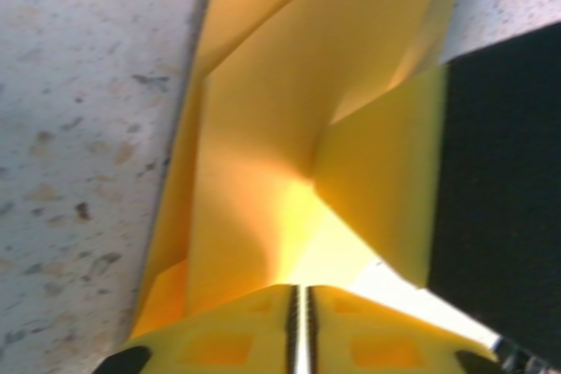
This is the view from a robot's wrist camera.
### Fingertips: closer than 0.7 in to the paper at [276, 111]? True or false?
False

